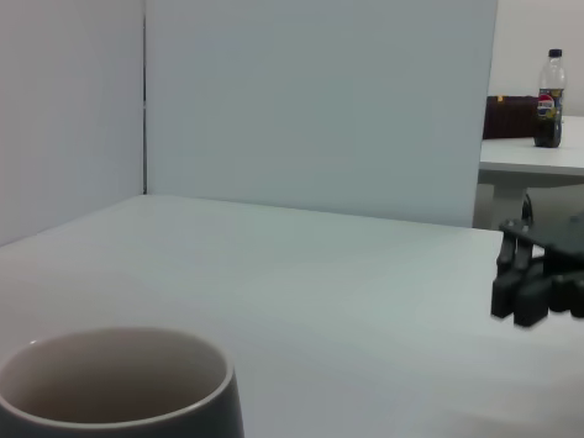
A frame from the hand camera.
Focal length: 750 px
The estimated depth of the bottle at <547, 100> from the camera is 178.1 centimetres.
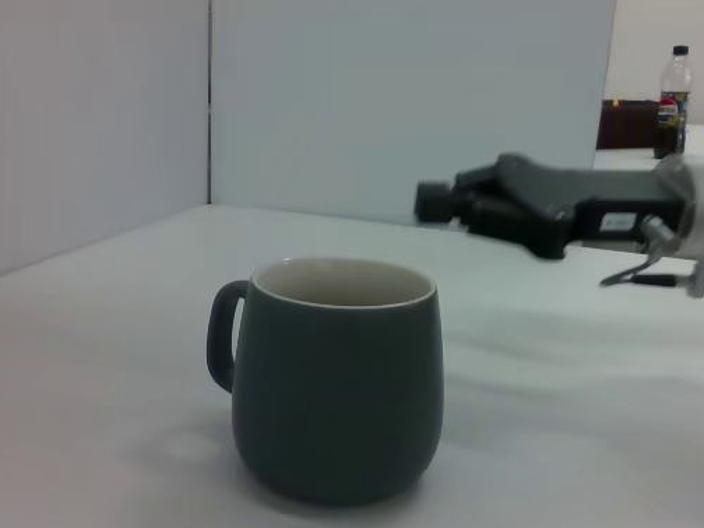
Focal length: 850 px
The estimated depth of the bottle at <672, 99> from the camera is 177.1 centimetres.
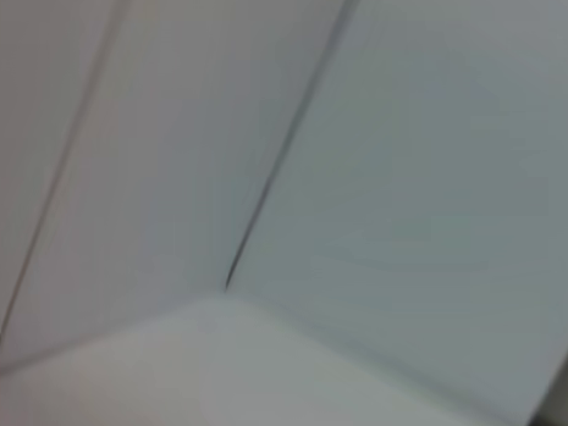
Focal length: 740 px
The estimated depth of the spot at pixel <170, 230> from the camera is 70.8 centimetres.
